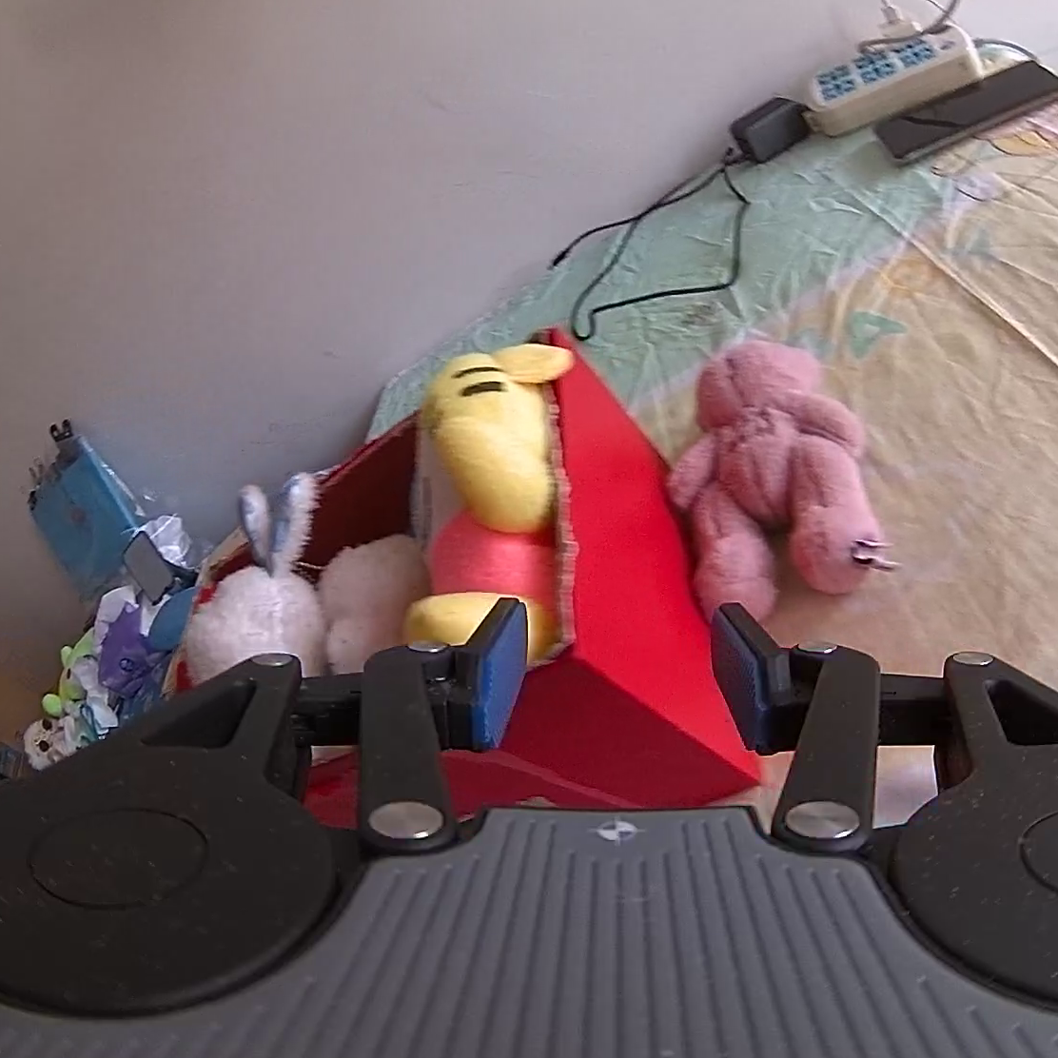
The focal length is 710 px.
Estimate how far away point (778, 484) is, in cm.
32.1
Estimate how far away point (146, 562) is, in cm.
76.9
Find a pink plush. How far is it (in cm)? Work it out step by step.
Location: (770, 480)
Endpoints: (674, 503), (862, 451)
Apparent size = sqrt((862 - 674)^2 + (503 - 451)^2) = 195 px
Real size: about 9.5 cm
Distance from the camera = focal length * real size / apparent size = 710 * 9.5 / 195 = 34.6 cm
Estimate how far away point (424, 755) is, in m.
0.067
